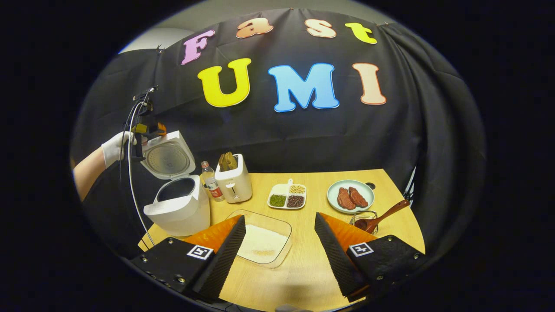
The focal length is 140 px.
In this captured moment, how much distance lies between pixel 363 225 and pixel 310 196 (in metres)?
0.286

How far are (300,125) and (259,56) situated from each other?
508 mm

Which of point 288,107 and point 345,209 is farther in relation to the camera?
point 288,107

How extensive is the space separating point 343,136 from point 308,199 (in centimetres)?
43.5

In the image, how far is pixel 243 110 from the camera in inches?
27.70

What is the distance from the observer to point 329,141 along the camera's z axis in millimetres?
729

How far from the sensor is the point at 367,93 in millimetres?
577

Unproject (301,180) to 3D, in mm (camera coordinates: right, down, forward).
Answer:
(114, 119, 685)

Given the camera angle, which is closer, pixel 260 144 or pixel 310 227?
pixel 310 227

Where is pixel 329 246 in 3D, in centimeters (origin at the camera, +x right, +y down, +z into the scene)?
(4.1, 8.1, 8.7)

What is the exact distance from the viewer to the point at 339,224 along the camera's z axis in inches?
4.32

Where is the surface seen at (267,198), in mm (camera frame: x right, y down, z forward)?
(-50, 193, 584)

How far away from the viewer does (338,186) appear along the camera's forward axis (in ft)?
1.864

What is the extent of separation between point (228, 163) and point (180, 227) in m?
0.353

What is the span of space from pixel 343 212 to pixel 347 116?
1.789 ft

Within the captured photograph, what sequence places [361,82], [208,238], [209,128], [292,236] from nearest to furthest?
1. [208,238]
2. [292,236]
3. [361,82]
4. [209,128]

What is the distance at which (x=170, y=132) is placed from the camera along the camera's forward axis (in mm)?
734

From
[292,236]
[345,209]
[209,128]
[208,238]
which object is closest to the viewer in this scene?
[208,238]

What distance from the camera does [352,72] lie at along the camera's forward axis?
544 mm

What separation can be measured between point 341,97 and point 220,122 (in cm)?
69.2

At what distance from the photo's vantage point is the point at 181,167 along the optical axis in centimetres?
51.2

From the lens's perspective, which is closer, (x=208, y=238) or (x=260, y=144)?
(x=208, y=238)

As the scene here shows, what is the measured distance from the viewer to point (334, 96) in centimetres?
62.7
